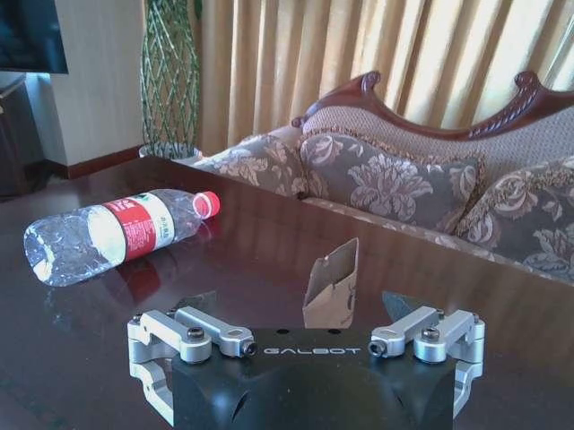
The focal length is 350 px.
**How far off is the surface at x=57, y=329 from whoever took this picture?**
28.5 centimeters.

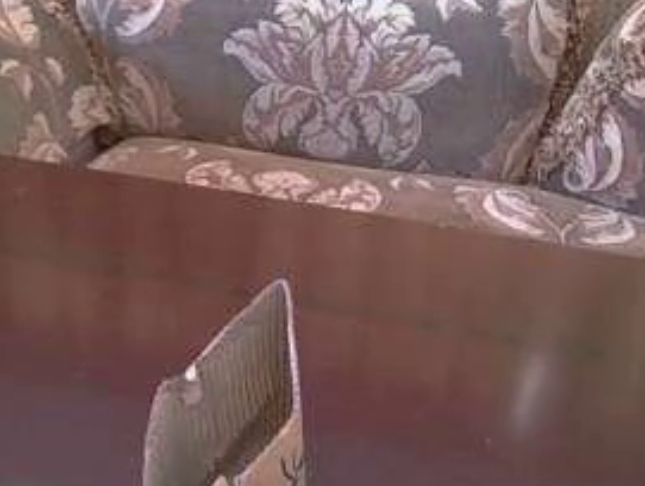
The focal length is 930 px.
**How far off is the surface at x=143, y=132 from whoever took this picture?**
136.4 centimeters.

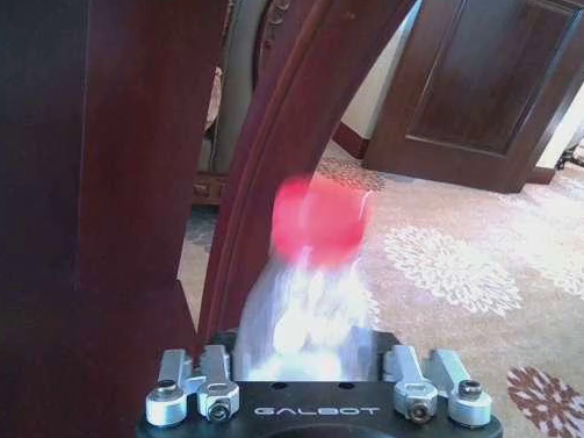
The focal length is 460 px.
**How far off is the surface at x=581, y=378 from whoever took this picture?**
109.1 centimeters.

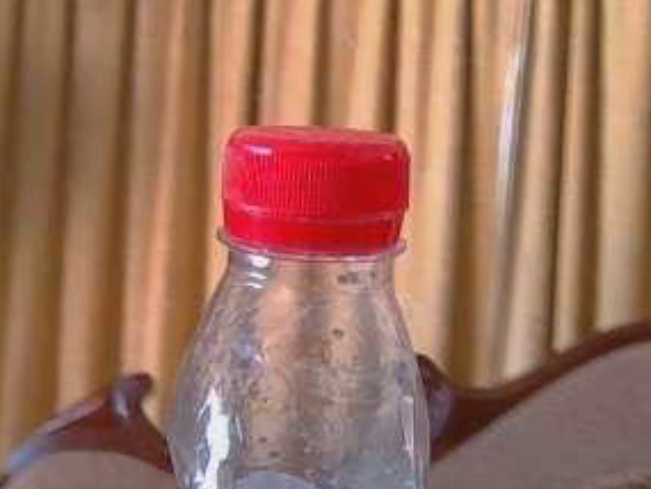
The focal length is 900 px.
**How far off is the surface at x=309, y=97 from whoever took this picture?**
227.3 centimeters.

